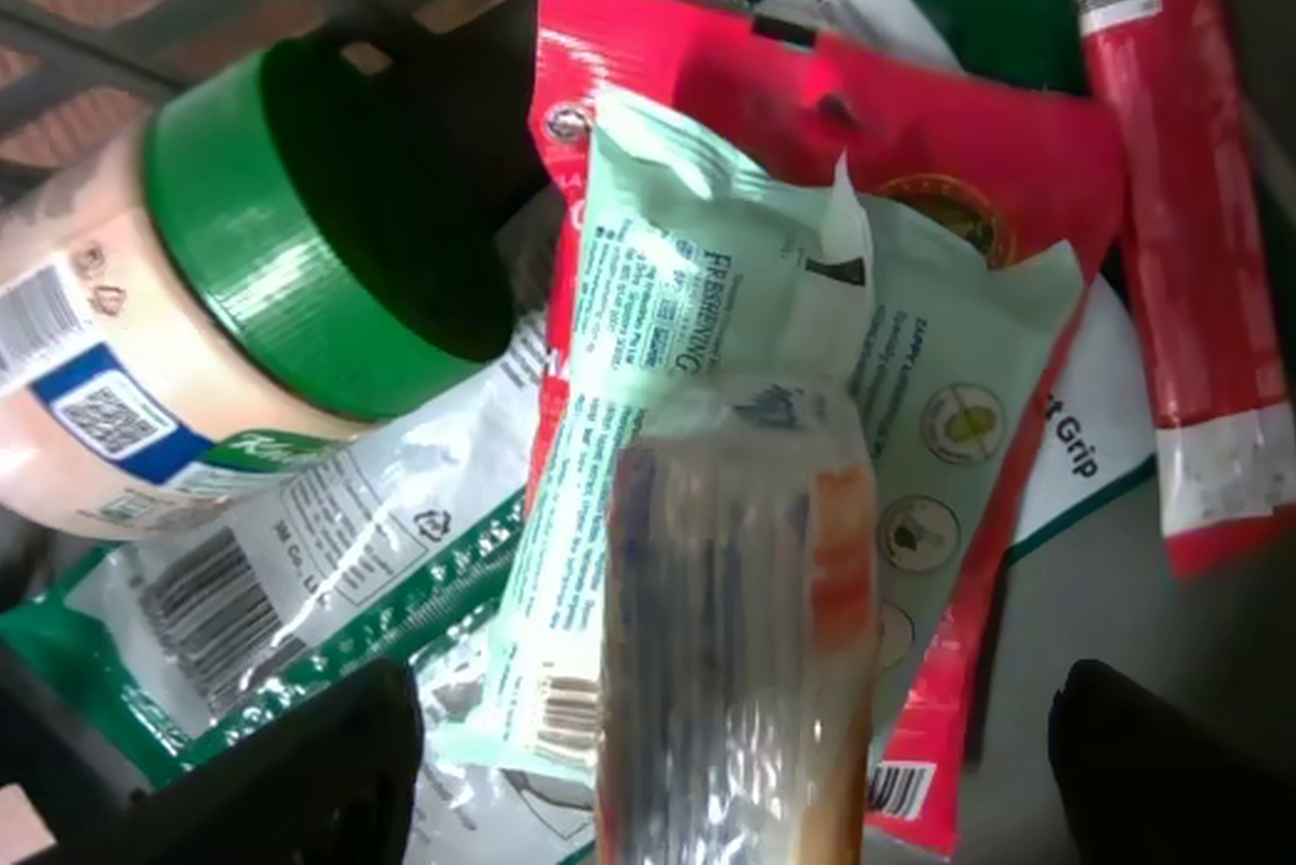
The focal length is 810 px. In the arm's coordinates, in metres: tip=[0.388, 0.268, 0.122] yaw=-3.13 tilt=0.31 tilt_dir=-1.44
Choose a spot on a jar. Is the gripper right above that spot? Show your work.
Jar: pixel (105, 345)
Where the gripper would land: (722, 704)
Offset right in the image: about -0.099 m
Offset up in the image: about 0.039 m
Image right, in the arm's axes = (cos(yaw), sin(yaw)) = (cos(-3.13), sin(-3.13)) = (-1.000, -0.012)
Image up, in the arm's axes = (-sin(yaw), cos(yaw)) = (0.012, -1.000)
Move = offset right * image right + offset up * image up = -0.099 * (-1.000, -0.012) + 0.039 * (0.012, -1.000) = (0.099, -0.038) m
Goal = tip + move = (0.388, 0.268) + (0.099, -0.038) = (0.487, 0.230) m
Length of the move = sqrt(0.099^2 + (-0.038)^2) = 0.106 m
Lined up (within 0.02 m)? 0.106 >= 0.02, so no
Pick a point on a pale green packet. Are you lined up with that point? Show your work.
Pale green packet: pixel (700, 345)
Where the gripper would land: (722, 704)
Offset right in the image: about -0.006 m
Offset up in the image: about 0.040 m
Image right, in the arm's axes = (cos(yaw), sin(yaw)) = (cos(-3.13), sin(-3.13)) = (-1.000, -0.012)
Image up, in the arm's axes = (-sin(yaw), cos(yaw)) = (0.012, -1.000)
Move = offset right * image right + offset up * image up = -0.006 * (-1.000, -0.012) + 0.040 * (0.012, -1.000) = (0.006, -0.040) m
Goal = tip + move = (0.388, 0.268) + (0.006, -0.040) = (0.394, 0.228) m
Length of the move = sqrt(0.006^2 + (-0.040)^2) = 0.040 m
Lined up (within 0.02 m)? 0.040 >= 0.02, so no
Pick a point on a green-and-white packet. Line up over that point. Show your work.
Green-and-white packet: pixel (253, 605)
Where the gripper would land: (722, 704)
Offset right in the image: about -0.116 m
Offset up in the image: about -0.026 m (measured in the arm's xy plane; from this camera angle, the point appears above the landing spot)
Image right, in the arm's axes = (cos(yaw), sin(yaw)) = (cos(-3.13), sin(-3.13)) = (-1.000, -0.012)
Image up, in the arm's axes = (-sin(yaw), cos(yaw)) = (0.012, -1.000)
Move = offset right * image right + offset up * image up = -0.116 * (-1.000, -0.012) + (-0.026) * (0.012, -1.000) = (0.116, 0.027) m
Goal = tip + move = (0.388, 0.268) + (0.116, 0.027) = (0.504, 0.295) m
Length of the move = sqrt(0.116^2 + 0.027^2) = 0.119 m
Lined up to begin with (within 0.02 m)? 0.119 >= 0.02, so no
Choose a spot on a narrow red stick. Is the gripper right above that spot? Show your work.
Narrow red stick: pixel (1195, 246)
Where the gripper would land: (722, 704)
Offset right in the image: about 0.091 m
Offset up in the image: about 0.059 m
Image right, in the arm's axes = (cos(yaw), sin(yaw)) = (cos(-3.13), sin(-3.13)) = (-1.000, -0.012)
Image up, in the arm's axes = (-sin(yaw), cos(yaw)) = (0.012, -1.000)
Move = offset right * image right + offset up * image up = 0.091 * (-1.000, -0.012) + 0.059 * (0.012, -1.000) = (-0.090, -0.060) m
Goal = tip + move = (0.388, 0.268) + (-0.090, -0.060) = (0.298, 0.208) m
Length of the move = sqrt((-0.090)^2 + (-0.060)^2) = 0.108 m
Lined up (within 0.02 m)? 0.108 >= 0.02, so no
